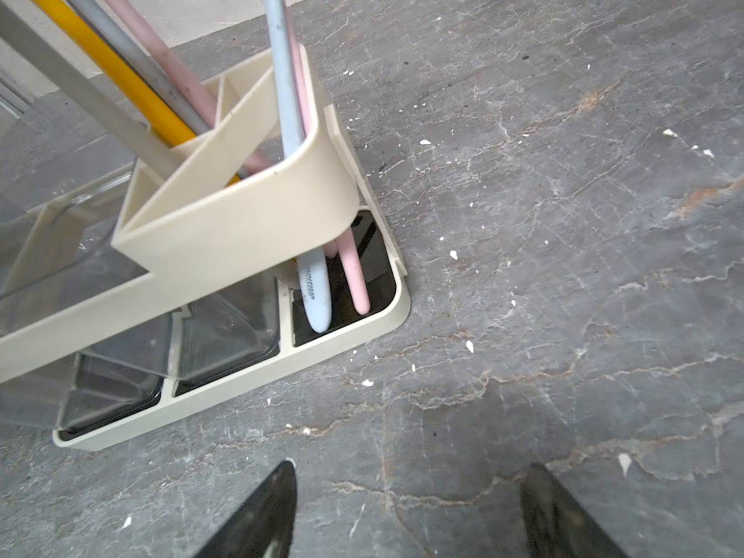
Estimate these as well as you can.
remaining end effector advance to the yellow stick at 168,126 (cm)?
It's 7.6 cm.
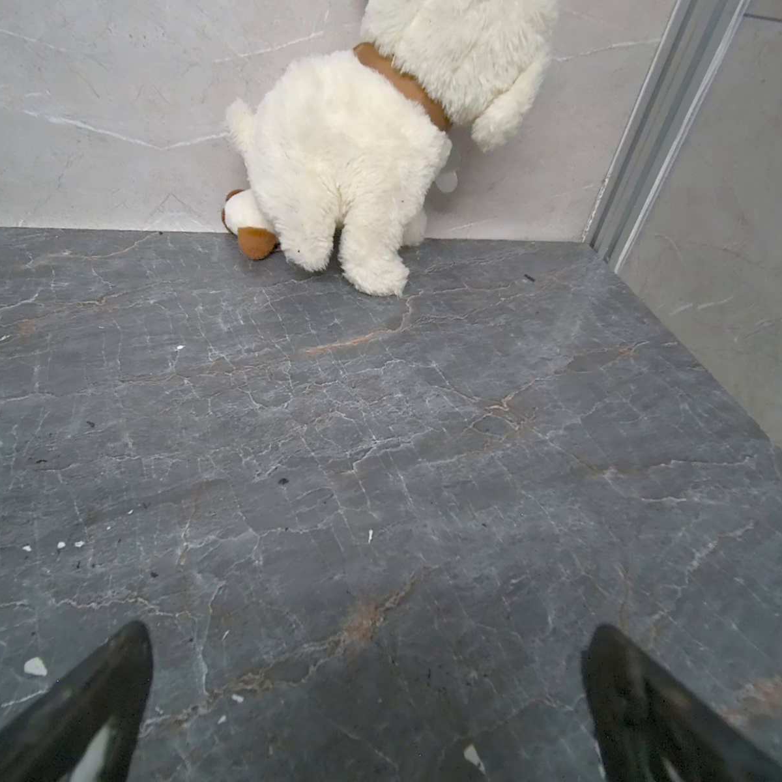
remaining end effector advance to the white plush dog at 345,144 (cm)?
It's 26.6 cm.
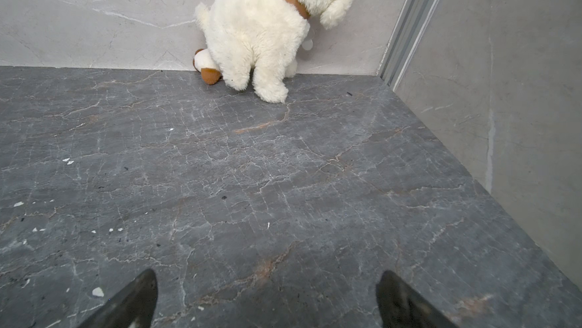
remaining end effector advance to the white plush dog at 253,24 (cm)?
It's 26.7 cm.
